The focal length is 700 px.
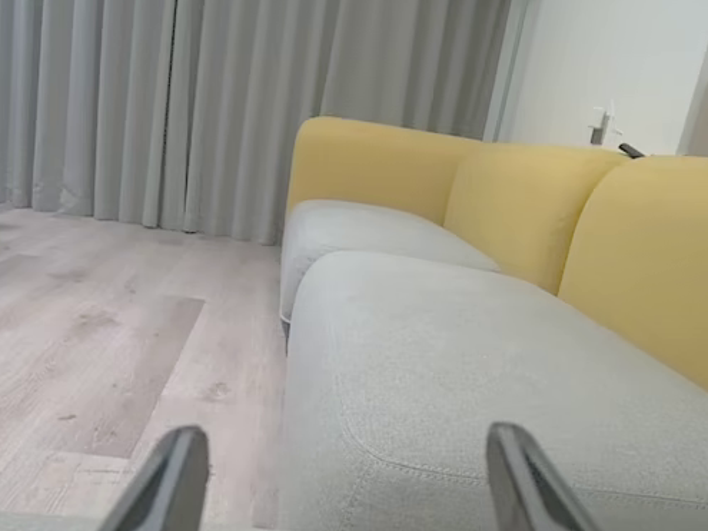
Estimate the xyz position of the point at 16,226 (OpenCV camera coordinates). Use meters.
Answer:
(-1.435, -0.162, 3.005)

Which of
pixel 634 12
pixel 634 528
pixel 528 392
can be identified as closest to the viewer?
pixel 634 528

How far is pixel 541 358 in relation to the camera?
884 mm

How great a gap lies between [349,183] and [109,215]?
1.37 metres

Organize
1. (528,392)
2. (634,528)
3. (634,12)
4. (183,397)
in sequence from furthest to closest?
(634,12) > (183,397) > (528,392) > (634,528)

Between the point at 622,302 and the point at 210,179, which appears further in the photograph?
the point at 210,179

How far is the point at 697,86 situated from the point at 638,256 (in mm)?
724

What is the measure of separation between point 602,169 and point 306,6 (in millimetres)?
2258

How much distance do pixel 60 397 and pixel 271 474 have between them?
0.49m

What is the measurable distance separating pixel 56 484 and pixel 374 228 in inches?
48.36

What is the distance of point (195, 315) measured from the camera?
6.968ft

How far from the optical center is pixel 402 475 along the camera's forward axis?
0.59 meters

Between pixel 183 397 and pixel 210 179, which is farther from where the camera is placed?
pixel 210 179

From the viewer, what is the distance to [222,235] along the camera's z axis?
366.3 cm

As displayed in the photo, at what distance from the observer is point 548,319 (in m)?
1.17

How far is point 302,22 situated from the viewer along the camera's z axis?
3.55m

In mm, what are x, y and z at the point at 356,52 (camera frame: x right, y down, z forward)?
(12, -1012, 3603)

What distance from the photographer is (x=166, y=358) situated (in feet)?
5.64

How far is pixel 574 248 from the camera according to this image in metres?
1.63

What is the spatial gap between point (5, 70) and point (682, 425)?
3536 mm

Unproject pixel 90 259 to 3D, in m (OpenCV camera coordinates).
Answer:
(-0.987, -0.019, 2.645)

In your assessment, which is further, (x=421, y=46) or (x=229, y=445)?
(x=421, y=46)

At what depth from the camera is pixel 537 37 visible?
3120mm
